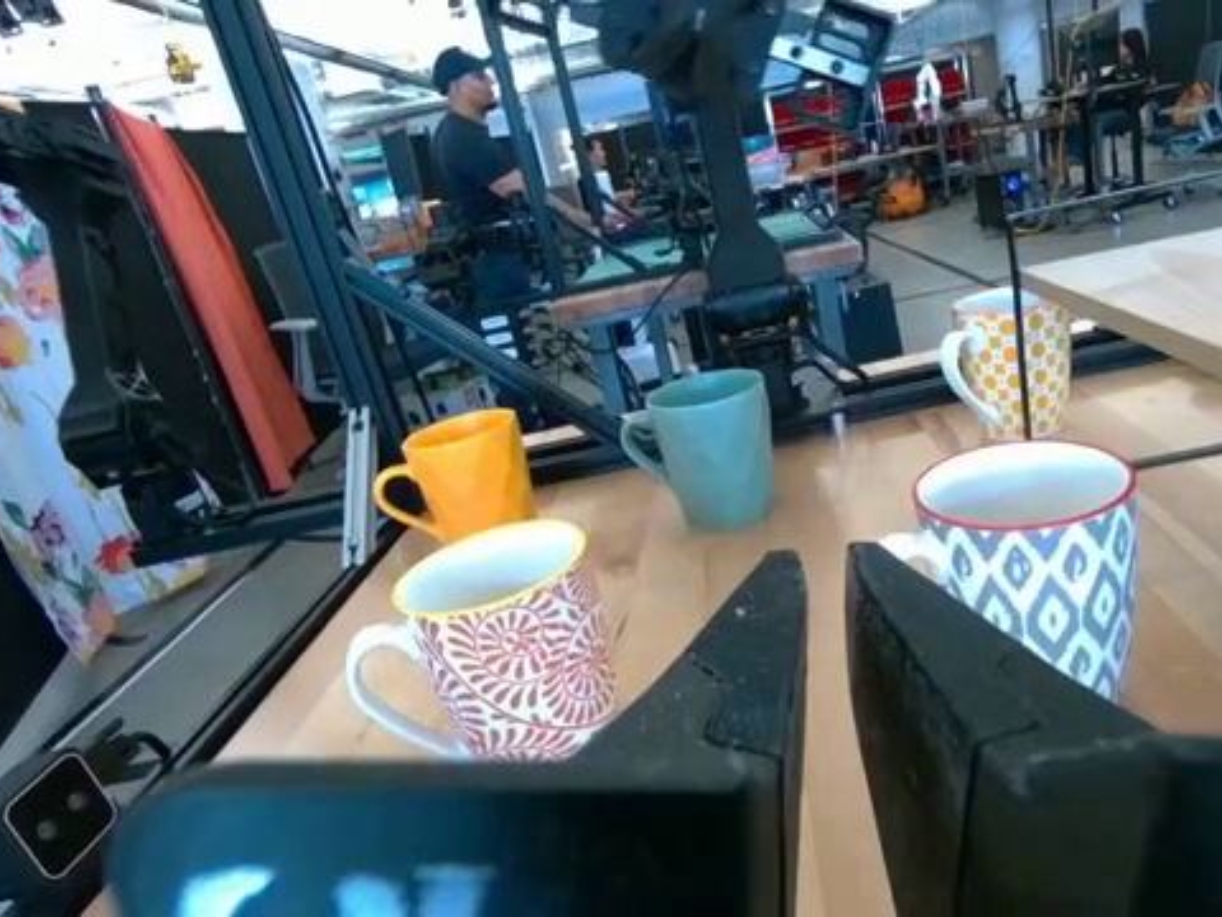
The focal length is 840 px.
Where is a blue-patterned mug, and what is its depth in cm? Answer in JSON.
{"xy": [1001, 531], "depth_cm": 28.8}
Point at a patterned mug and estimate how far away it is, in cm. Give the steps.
Position in the image: (978, 347)
Edge pixels: (940, 364), (1070, 364)
Span in the image = 1070 - 940 = 130 px
Real span ≈ 9.0 cm
Distance from the camera = focal length * real span / span in the image = 840 * 9.0 / 130 = 58.2 cm
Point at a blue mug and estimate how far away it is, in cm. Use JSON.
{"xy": [709, 424], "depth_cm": 56.8}
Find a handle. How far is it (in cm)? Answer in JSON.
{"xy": [385, 635], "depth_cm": 34.2}
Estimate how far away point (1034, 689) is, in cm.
6.9
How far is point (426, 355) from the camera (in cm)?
76.5
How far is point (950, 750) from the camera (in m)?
0.068
